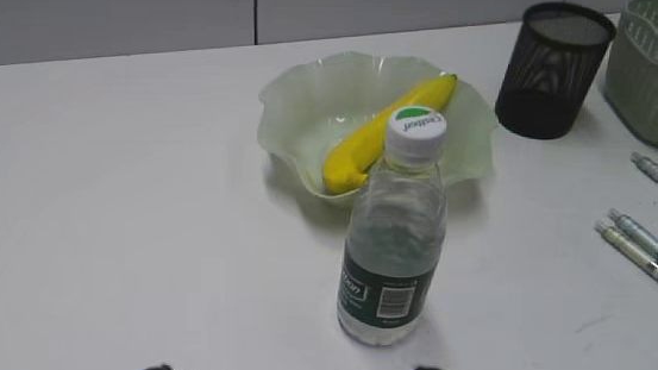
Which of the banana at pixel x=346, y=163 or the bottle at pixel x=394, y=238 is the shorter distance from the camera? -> The bottle is in front.
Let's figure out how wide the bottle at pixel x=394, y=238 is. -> Roughly 2.1 inches.
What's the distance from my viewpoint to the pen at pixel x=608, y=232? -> Close to 18.9 inches.
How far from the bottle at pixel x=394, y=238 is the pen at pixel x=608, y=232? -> Approximately 9.7 inches.
